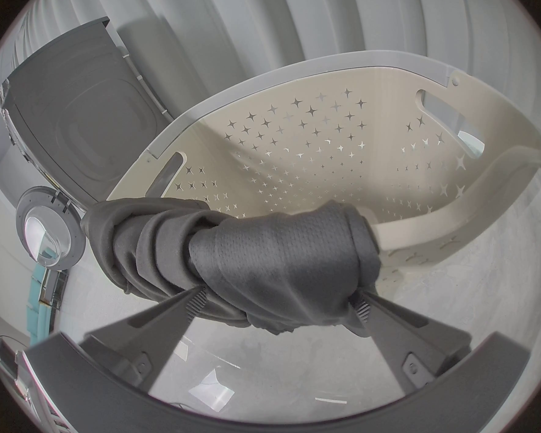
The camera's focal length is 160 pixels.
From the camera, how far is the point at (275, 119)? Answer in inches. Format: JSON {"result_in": 9.5}
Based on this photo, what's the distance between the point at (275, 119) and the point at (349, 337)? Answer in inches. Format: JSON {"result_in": 17.2}
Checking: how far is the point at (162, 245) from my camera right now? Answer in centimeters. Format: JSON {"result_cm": 8.1}
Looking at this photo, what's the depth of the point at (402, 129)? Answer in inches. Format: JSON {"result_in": 6.5}
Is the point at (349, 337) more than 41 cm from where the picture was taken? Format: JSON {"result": false}
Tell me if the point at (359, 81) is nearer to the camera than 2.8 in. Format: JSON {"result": false}
